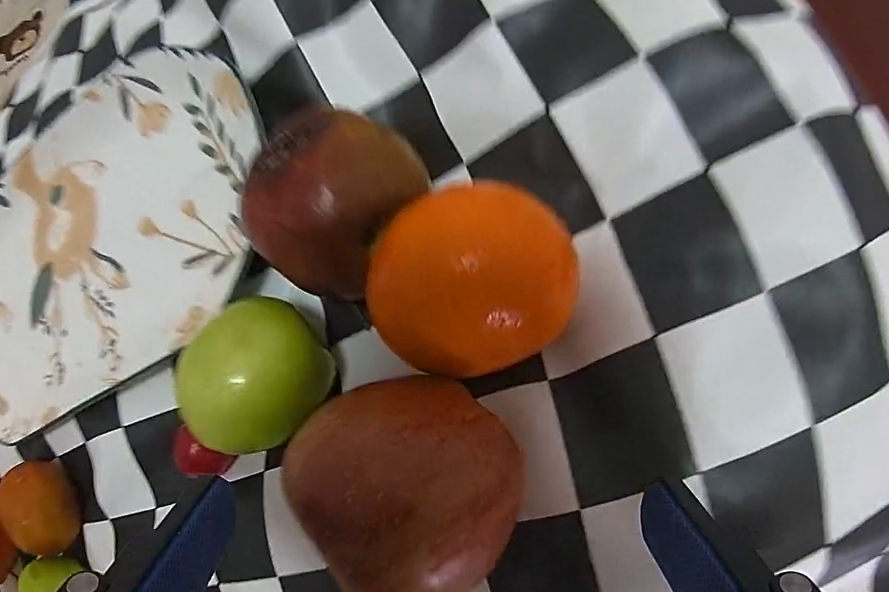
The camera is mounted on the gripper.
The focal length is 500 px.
Query: Splitting the picture with one vertical line so the small red fruit near [194, 460] and the orange near [473, 274] land on different sides, which side gets the orange near [473, 274]: right or left?
Options: left | right
Result: right
Query: Suppose the orange near [473, 274] is to be moved into the small red fruit near [194, 460]'s column of the photo. Is the needed shift toward the left?
Options: yes | no
Result: yes
